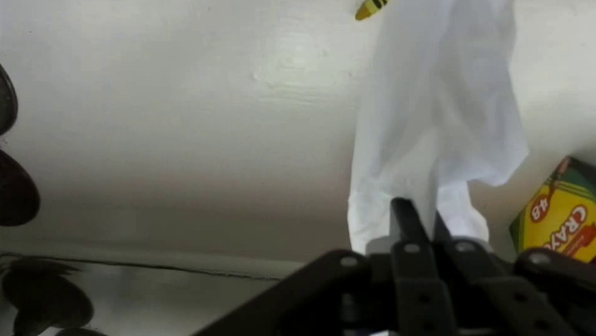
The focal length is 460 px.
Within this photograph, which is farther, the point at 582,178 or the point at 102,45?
the point at 102,45

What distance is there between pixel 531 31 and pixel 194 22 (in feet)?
0.690

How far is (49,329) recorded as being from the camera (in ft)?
1.764

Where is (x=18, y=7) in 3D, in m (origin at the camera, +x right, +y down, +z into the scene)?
(-0.184, -0.107, 0.317)

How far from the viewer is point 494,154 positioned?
147 millimetres

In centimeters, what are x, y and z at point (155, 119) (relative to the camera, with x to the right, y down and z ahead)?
(-10.6, -3.6, 34.9)

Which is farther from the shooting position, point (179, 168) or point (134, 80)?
point (179, 168)

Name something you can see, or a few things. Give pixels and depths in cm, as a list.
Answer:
- napkin (438, 78): 14.4 cm

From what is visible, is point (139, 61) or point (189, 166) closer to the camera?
point (139, 61)

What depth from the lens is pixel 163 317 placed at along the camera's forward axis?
19.13 inches

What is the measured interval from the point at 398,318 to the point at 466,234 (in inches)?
3.04

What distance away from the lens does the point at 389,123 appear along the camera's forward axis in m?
0.151

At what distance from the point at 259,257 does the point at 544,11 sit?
29.1 centimetres

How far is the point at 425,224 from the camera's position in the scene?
5.66 inches

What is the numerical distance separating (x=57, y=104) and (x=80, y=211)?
0.107 meters

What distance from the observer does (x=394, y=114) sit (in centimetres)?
15.0

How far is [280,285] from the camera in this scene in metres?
0.112

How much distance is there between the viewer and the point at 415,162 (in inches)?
5.99
